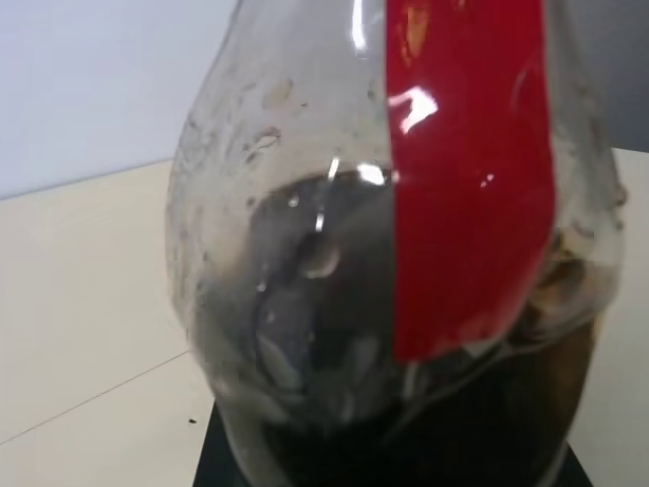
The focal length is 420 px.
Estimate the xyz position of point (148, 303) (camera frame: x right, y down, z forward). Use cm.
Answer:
(-12.1, 4.1, 28.3)

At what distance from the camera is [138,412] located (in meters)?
0.202

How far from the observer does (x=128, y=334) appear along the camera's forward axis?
10.03 inches

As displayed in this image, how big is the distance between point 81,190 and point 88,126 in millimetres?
89

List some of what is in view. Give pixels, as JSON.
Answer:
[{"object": "bottle", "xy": [408, 255]}]

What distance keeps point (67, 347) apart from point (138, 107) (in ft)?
1.270

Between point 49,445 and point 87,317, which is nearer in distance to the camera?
point 49,445

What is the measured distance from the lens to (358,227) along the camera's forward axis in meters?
0.137

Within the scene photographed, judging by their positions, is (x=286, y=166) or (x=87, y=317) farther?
(x=87, y=317)

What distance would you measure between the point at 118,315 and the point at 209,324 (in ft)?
0.582

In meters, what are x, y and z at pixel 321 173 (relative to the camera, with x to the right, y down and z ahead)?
(-0.001, -0.027, 0.159)

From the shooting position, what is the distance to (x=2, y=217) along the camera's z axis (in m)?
0.427

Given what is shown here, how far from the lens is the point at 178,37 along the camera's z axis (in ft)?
1.741

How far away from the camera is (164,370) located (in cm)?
22.7

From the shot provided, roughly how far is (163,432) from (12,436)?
0.073 m

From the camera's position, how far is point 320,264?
0.128m

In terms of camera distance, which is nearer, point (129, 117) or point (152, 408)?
point (152, 408)

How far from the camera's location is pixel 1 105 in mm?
454
